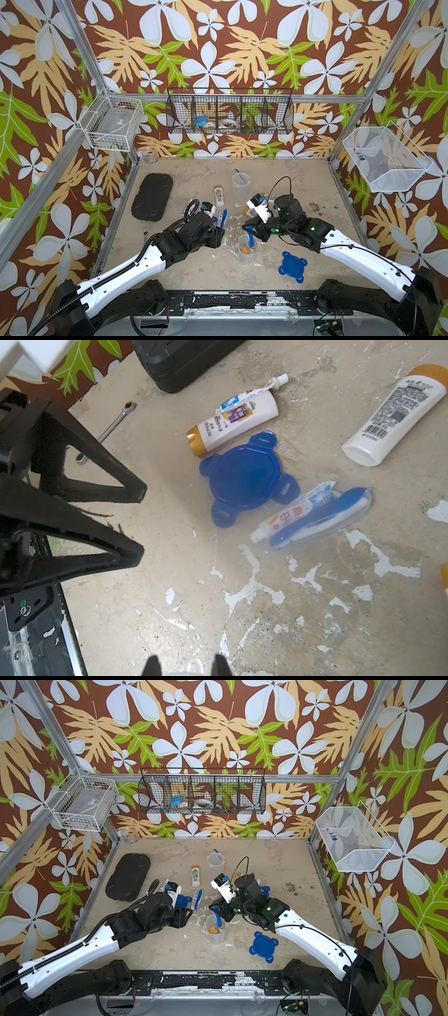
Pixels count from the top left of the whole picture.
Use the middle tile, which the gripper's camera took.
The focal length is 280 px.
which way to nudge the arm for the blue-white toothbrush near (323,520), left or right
right

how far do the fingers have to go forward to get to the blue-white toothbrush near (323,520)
around 18.3 centimetres

